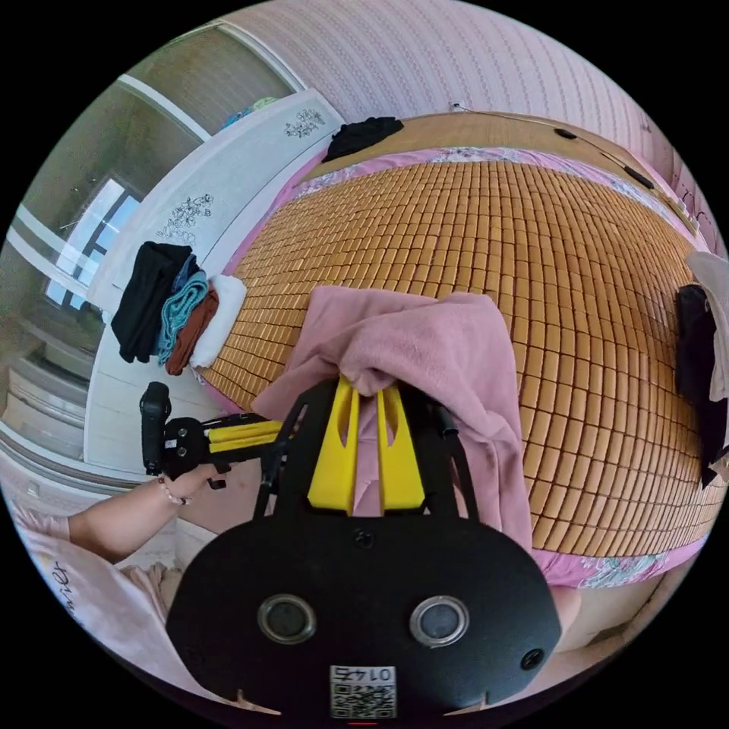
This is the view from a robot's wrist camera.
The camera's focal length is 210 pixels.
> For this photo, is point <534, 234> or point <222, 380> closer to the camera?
Point <534, 234>
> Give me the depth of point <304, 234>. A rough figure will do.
58 cm
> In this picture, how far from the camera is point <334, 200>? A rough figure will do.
59 cm
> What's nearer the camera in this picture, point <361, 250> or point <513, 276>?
Point <513, 276>
